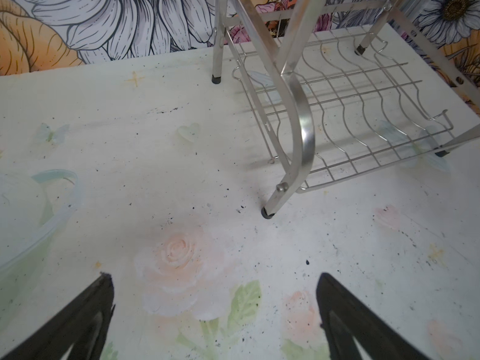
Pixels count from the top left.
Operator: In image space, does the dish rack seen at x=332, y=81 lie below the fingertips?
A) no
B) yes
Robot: A
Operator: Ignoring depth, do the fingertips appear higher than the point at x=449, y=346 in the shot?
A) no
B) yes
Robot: B
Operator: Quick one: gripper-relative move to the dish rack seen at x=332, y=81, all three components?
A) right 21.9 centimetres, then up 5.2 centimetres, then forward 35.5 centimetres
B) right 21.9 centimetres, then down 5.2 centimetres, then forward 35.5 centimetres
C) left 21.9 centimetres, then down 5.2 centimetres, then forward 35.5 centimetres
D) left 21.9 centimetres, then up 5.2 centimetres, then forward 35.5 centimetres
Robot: A
